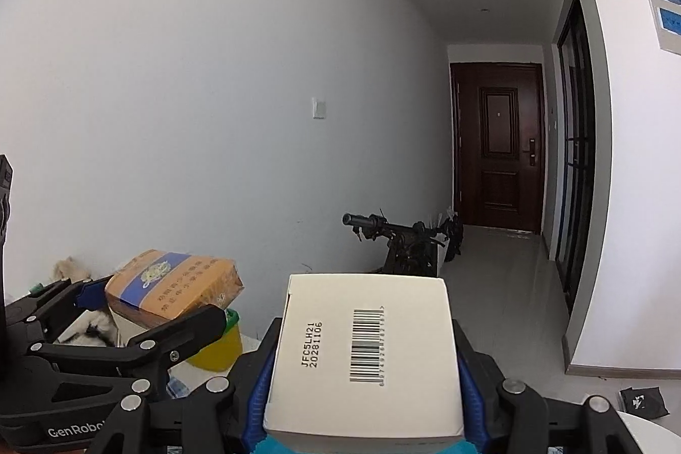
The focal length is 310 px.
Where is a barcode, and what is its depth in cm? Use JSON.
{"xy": [364, 362], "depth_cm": 8.7}
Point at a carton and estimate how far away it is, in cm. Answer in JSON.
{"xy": [172, 286], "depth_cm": 13.7}
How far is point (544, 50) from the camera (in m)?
2.63
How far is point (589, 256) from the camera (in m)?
1.26
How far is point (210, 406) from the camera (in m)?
0.06
